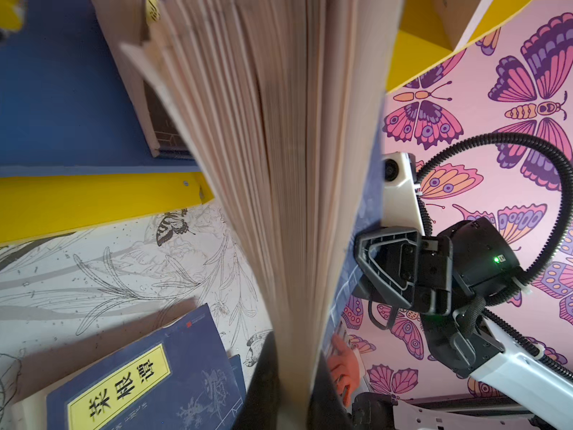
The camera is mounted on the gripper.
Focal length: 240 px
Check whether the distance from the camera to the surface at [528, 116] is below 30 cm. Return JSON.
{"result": false}
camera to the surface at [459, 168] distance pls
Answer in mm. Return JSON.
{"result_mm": 558}
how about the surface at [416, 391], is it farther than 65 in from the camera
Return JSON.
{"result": false}
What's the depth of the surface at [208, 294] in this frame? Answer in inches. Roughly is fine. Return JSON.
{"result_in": 15}
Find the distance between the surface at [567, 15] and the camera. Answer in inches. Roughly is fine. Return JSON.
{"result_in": 18}
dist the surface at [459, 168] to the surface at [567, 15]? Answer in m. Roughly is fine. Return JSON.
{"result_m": 0.31}
